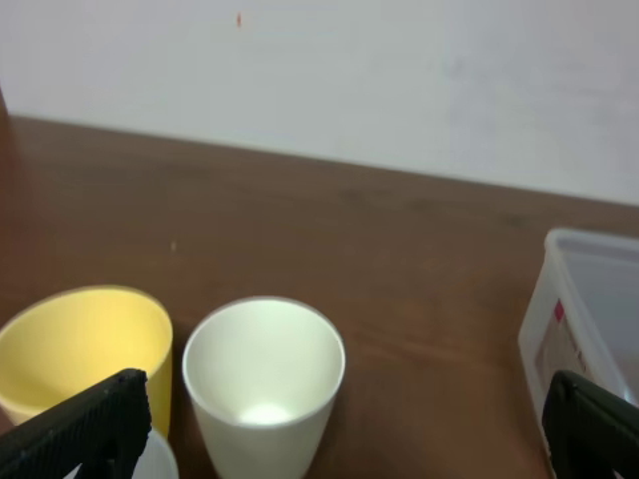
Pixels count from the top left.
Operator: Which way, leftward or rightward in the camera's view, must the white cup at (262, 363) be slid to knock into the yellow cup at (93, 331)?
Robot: Leftward.
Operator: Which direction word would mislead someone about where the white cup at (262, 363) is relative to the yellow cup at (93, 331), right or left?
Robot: Left.
